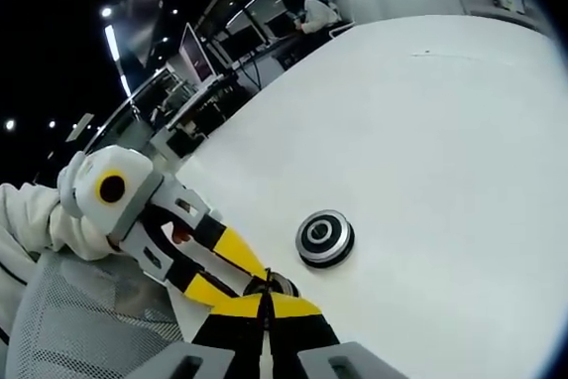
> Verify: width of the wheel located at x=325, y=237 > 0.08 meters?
nope
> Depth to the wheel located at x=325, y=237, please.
0.136 meters
